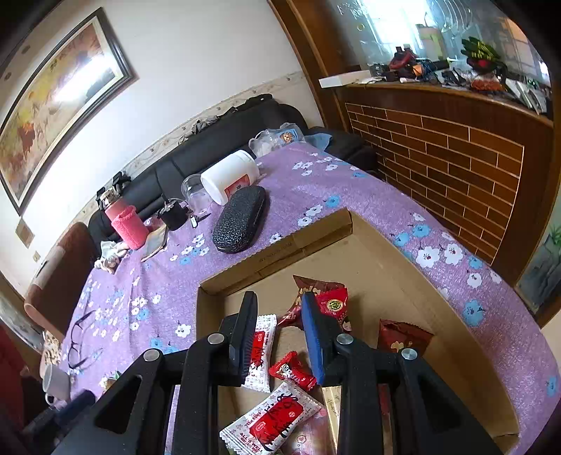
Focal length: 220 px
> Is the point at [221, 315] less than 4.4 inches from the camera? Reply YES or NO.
NO
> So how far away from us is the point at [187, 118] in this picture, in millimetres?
1305 millimetres
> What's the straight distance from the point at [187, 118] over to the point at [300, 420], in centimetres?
172.1 centimetres
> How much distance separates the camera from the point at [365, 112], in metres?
0.856 metres
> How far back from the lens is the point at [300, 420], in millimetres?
116 millimetres
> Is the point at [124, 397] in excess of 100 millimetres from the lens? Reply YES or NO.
NO
